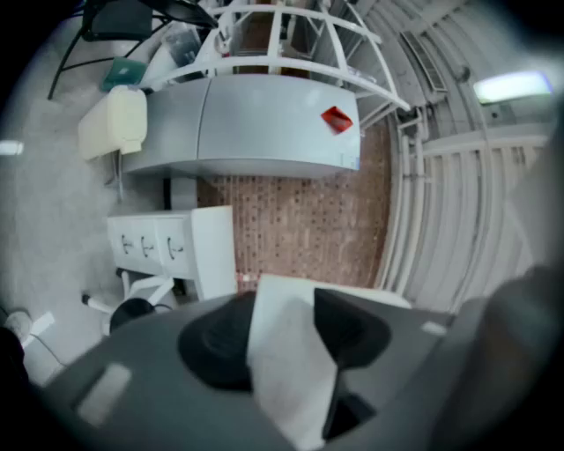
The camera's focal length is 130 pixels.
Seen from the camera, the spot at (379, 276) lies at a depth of 60.2 inches.
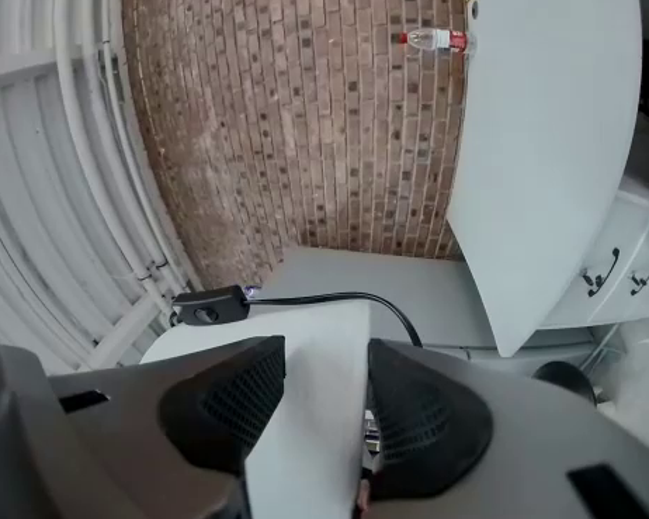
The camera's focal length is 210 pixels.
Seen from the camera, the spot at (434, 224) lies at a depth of 36.5 inches.
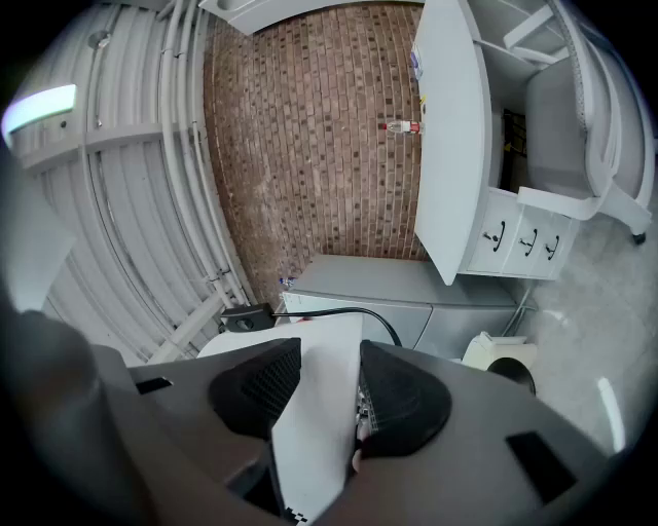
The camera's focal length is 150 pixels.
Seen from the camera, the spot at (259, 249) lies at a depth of 59.4 inches.
